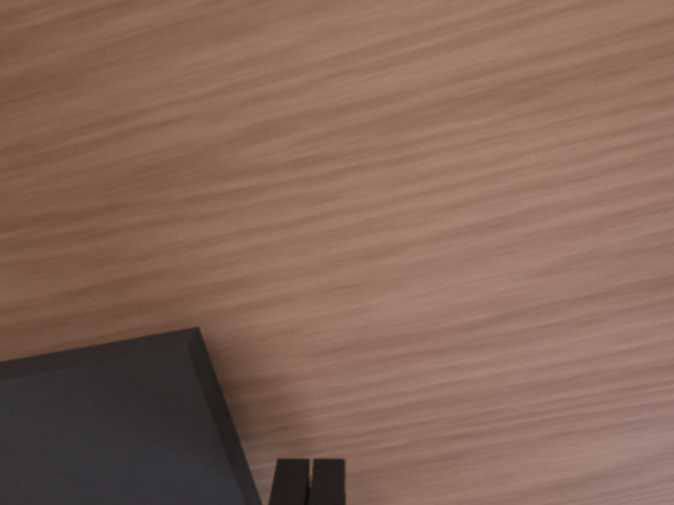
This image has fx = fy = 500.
Question: Gripper vs pixel column 109, row 252 in the camera picture: move up or move down to point straight at it?
Answer: Up.

Question: Quick one: lateral offset from the jaws to the tile at column 116, row 445?
Answer: Left 4.6 cm.

Question: what move, relative to the hand itself, reaches pixel column 432, row 78
Answer: Right 2.4 cm, up 9.2 cm, forward 0.9 cm.

Question: How far past the fingertips, in the pointing direction, is pixel column 261, row 322?
Answer: Around 0.9 cm.

Question: Pixel column 109, row 252: how far in front of the fingers, along the direction the hand points?
Answer: Around 0.9 cm.

Question: What up/down adjustment of the end effector, in its own frame, centers it on the tile at column 116, row 445?
Answer: Up 1.2 cm.

Question: Where's pixel column 109, row 252 relative to the claw, left or right?
Answer: Left.

Question: Pixel column 261, row 322 on the left side of the tool?
Answer: Yes.

